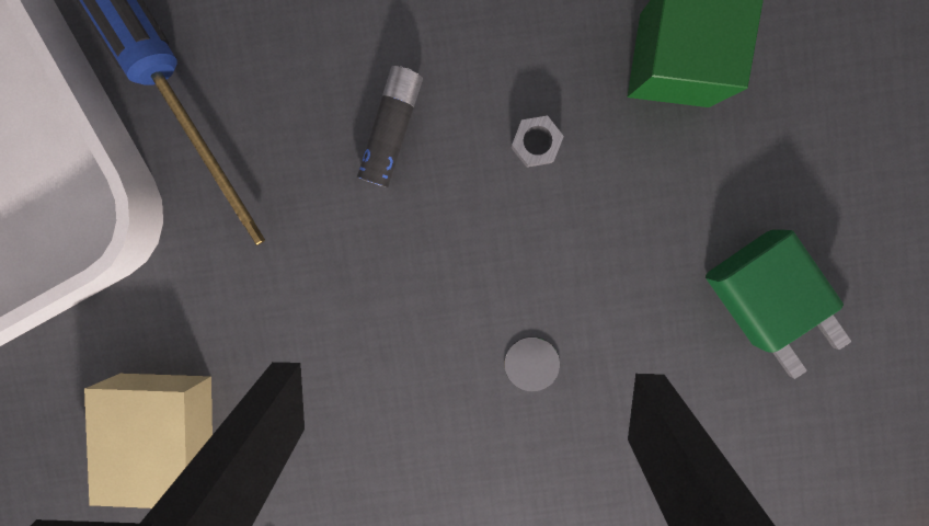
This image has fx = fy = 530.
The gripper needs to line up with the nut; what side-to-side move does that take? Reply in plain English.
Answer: 3.5 centimetres right to line up with the nut.
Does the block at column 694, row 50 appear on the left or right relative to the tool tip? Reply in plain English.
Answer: Right!
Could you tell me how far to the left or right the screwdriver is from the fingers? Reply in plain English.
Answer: Probably 13.4 centimetres left.
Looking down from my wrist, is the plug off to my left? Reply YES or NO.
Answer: NO.
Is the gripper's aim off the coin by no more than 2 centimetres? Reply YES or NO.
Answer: NO.
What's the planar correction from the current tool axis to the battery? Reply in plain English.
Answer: Jog 3.4 centimetres left and 7.3 centimetres up.
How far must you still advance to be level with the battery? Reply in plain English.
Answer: Still 9.8 centimetres.
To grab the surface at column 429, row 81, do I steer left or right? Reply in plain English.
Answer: Left for the surface at column 429, row 81.
